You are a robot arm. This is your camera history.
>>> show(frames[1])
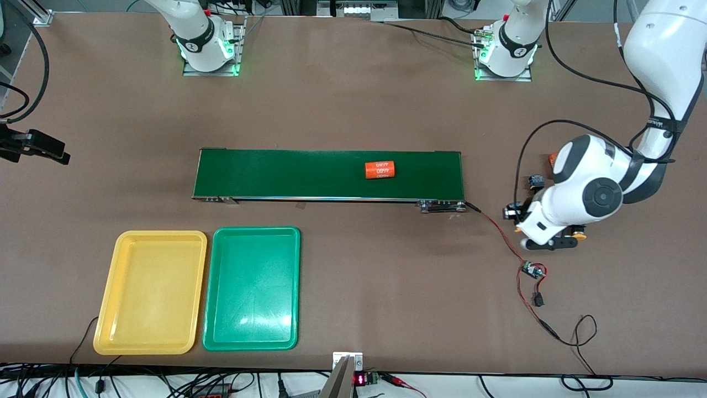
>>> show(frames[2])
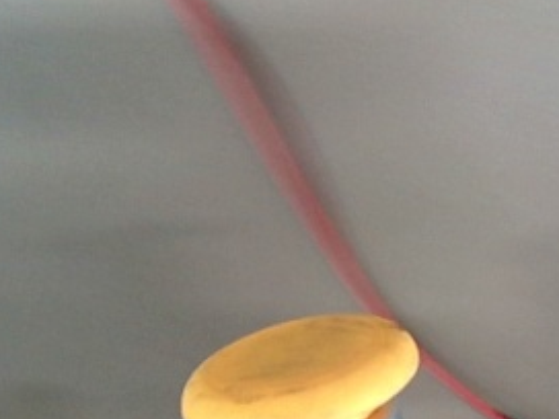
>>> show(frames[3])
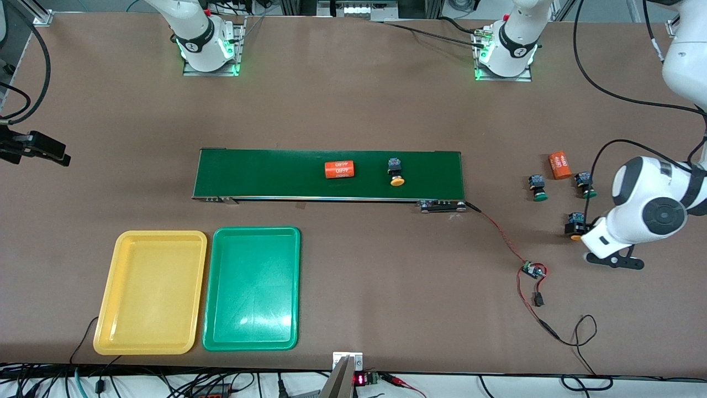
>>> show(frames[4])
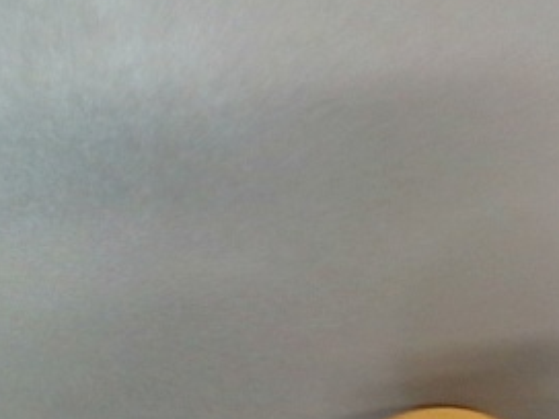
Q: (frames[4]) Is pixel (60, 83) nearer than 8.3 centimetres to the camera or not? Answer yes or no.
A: No
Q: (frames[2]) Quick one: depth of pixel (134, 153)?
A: 25.1 centimetres
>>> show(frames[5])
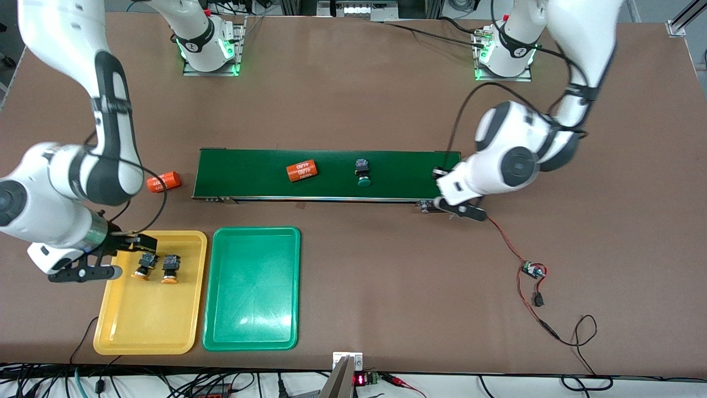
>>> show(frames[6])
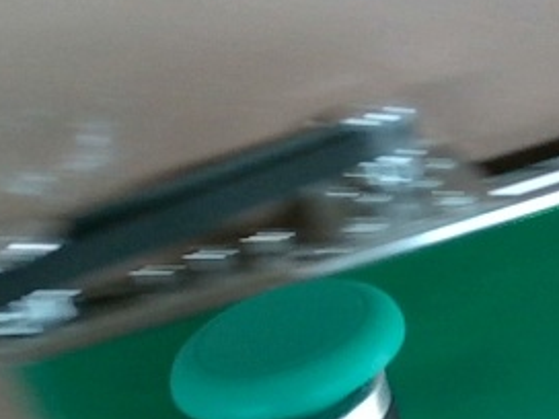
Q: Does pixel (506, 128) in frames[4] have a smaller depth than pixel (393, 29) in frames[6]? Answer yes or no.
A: Yes
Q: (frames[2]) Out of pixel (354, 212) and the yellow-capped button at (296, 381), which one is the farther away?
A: Pixel (354, 212)
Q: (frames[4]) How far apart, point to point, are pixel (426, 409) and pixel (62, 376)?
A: 9.8 centimetres
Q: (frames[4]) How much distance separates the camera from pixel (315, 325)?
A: 19.6 centimetres
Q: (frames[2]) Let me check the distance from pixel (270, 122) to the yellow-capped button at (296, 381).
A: 12.8 centimetres
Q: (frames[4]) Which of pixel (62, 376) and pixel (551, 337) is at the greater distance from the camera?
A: Pixel (62, 376)
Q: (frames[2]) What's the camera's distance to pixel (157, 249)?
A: 25.8 centimetres
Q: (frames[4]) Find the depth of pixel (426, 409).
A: 18.8 centimetres
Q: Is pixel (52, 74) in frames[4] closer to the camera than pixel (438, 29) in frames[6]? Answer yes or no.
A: Yes
